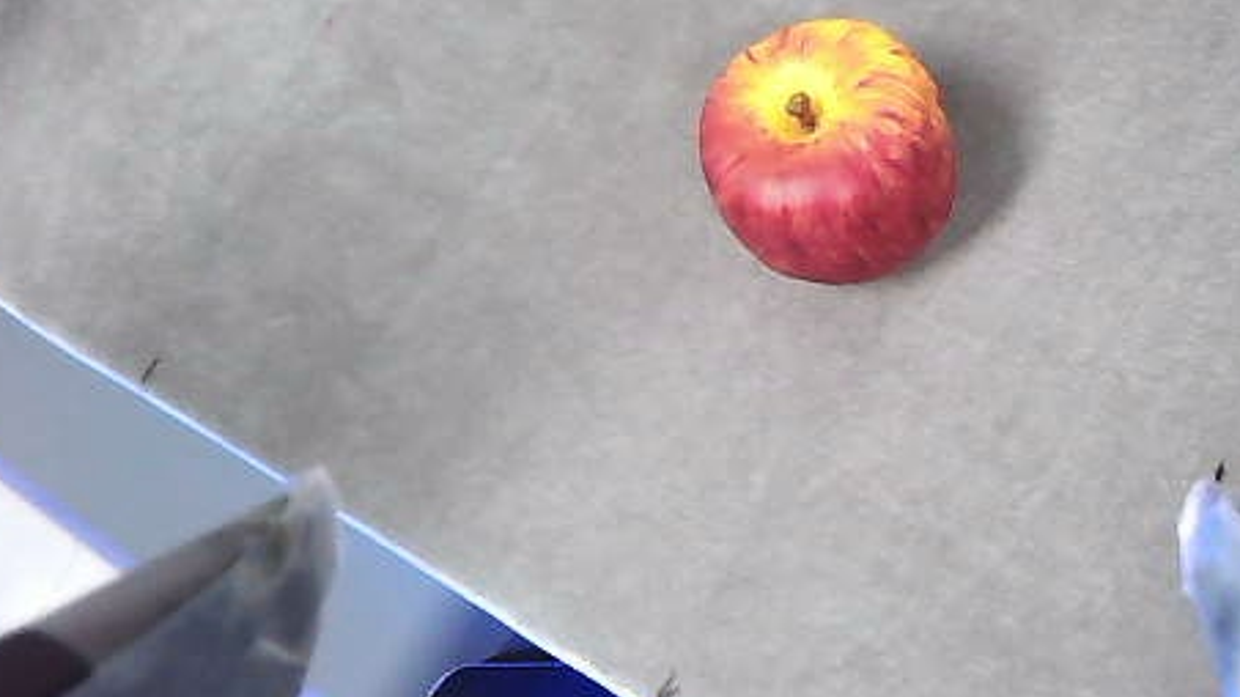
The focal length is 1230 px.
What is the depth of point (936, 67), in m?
0.396
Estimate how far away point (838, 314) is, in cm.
37.4
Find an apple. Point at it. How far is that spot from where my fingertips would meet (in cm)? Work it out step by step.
Where the fingertips would meet: at (769, 517), depth ~ 13.4 cm
Apple: at (824, 130), depth ~ 32.7 cm
Forward = object depth - fingertip depth = 32.7 - 13.4 = 19.3 cm
Right of the fingertips ~ 1.4 cm
Down from the fingertips ~ -6.5 cm
Distance = sqrt(forward**2 + right**2 + down**2) = sqrt(19.3**2 + 1.4**2 + (-6.5)**2) = 20.4 cm
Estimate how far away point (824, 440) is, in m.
0.362
